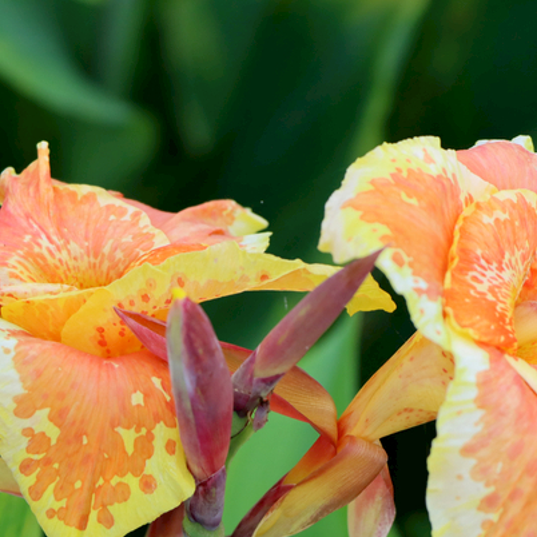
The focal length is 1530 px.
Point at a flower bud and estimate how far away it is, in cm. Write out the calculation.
Location: (199, 389)
Edge pixels: (186, 298), (211, 477)
Size in the image = sqrt((211 - 186)^2 + (477 - 298)^2) = 181 px
True size: about 3.5 cm
Depth = focal length * true size / size in the image = 1530 * 3.5 / 181 = 29.6 cm
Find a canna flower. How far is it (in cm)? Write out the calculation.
Location: (86, 345)
Edge pixels: (44, 529), (139, 205)
Size in the image = sqrt((139 - 44)^2 + (529 - 205)^2) = 338 px
True size: about 6.8 cm
Depth = focal length * true size / size in the image = 1530 * 6.8 / 338 = 30.8 cm
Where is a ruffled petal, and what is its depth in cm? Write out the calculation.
Location: (201, 287)
Edge pixels: (72, 314), (378, 285)
Size in the image = sqrt((378 - 72)^2 + (314 - 285)^2) = 307 px
True size: about 6.3 cm
Depth = focal length * true size / size in the image = 1530 * 6.3 / 307 = 31.4 cm
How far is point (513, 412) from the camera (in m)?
0.30
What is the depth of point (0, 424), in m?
0.29
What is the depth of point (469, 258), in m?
0.32
